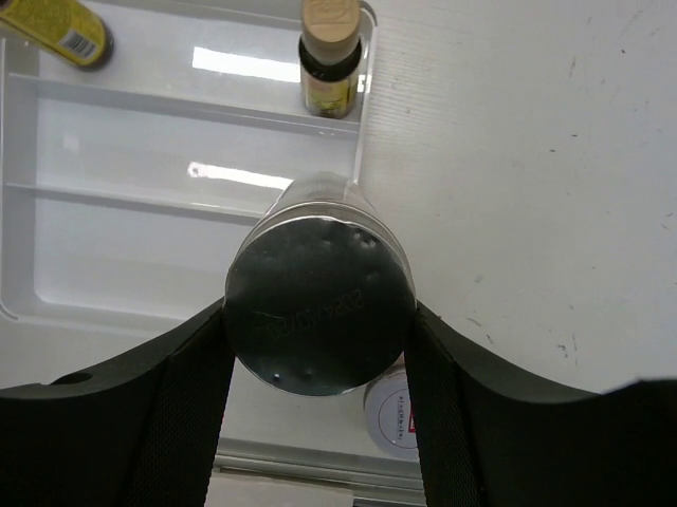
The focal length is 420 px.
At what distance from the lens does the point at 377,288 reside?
0.383ft

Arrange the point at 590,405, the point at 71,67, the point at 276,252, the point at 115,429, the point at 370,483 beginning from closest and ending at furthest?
the point at 590,405 → the point at 115,429 → the point at 276,252 → the point at 71,67 → the point at 370,483

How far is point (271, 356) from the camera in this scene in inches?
4.86

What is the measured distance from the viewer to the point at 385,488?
0.40 meters

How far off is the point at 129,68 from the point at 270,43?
115 mm

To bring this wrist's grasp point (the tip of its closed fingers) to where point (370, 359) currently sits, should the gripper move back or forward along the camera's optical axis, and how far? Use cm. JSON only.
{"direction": "back", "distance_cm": 2.5}

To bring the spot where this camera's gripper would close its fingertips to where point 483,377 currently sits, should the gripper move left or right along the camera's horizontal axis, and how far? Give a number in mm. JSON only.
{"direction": "right", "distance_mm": 34}

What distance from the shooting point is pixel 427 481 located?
10.8 centimetres

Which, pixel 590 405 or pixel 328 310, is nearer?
pixel 590 405

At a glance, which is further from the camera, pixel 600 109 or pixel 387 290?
pixel 600 109

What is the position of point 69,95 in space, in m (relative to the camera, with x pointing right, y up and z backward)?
(-0.217, 0.132, -0.329)

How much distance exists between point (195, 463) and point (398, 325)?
0.07 meters

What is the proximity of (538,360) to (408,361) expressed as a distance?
0.29 meters

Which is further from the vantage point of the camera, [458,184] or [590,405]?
[458,184]

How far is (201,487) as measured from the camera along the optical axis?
0.360 feet

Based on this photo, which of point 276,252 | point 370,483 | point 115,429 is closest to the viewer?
point 115,429

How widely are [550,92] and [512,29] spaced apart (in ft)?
0.20

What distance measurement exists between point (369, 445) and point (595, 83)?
0.37 metres

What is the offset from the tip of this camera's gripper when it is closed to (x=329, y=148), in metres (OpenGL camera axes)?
(-0.001, 0.109, -0.194)

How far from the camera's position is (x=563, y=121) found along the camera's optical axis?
1.137ft

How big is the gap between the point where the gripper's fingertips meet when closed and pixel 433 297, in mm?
235

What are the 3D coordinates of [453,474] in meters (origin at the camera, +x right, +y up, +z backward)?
(0.023, -0.044, -0.084)

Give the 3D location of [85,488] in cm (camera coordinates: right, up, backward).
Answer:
(-4.0, -3.6, -6.5)

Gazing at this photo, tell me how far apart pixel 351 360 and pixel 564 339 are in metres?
0.32

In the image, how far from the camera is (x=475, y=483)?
0.239 feet

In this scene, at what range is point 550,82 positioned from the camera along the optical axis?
342 millimetres

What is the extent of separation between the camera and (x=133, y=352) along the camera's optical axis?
9.4 centimetres
